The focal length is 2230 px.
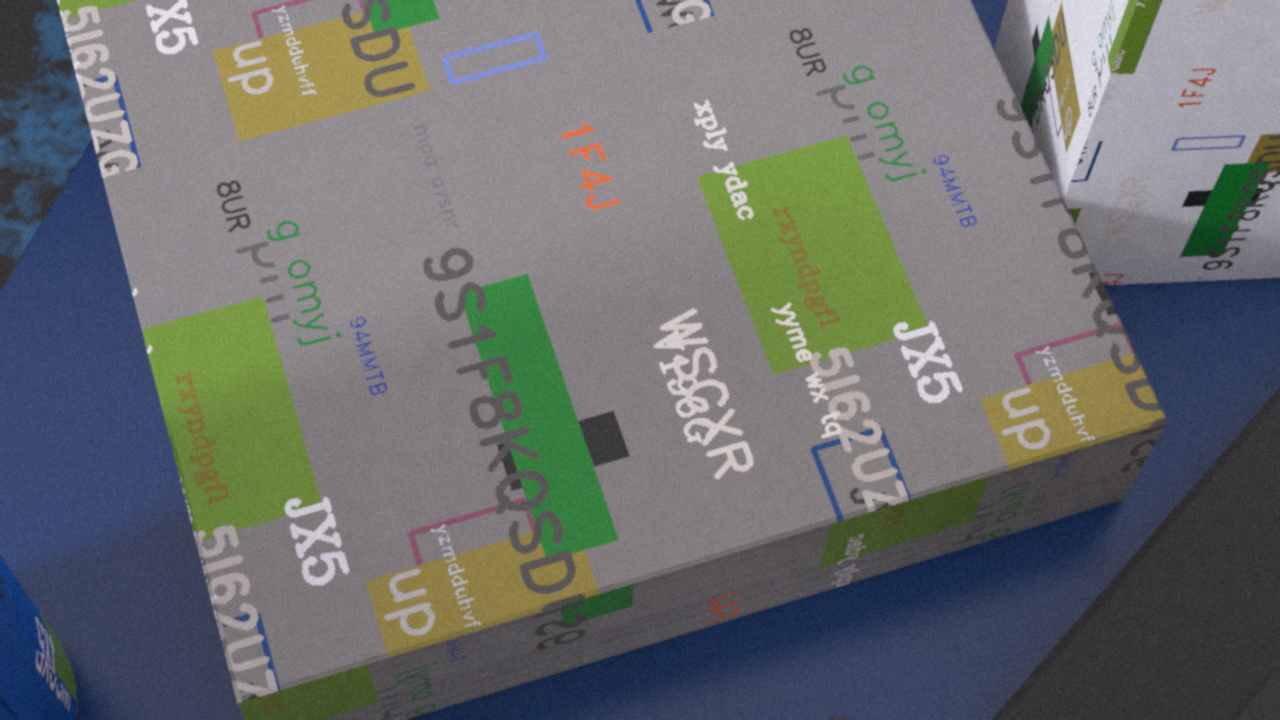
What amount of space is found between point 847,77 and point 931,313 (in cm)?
5.8

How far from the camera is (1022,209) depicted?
0.460m

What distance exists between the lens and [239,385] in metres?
0.440

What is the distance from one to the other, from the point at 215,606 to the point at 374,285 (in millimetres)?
73

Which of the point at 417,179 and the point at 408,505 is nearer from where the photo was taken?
the point at 408,505

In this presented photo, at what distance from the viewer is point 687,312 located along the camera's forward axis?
1.472ft

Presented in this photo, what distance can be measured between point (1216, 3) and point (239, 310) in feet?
0.646

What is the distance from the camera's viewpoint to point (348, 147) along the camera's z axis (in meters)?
0.464

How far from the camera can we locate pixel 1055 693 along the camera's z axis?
0.446 meters

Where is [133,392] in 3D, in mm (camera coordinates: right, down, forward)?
(-110, 7, 485)

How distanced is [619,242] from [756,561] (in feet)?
0.235

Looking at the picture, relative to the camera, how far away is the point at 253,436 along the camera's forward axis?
436 mm

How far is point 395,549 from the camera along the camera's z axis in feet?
1.397

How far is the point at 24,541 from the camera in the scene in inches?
18.50

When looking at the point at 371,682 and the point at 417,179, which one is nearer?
the point at 371,682

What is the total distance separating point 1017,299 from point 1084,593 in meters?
0.066

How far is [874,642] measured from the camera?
0.463 meters

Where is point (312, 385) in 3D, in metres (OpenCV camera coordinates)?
(-0.065, 0.005, 0.440)

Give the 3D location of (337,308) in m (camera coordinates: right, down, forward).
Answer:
(-0.061, -0.010, 0.448)

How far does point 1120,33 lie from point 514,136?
12.8cm
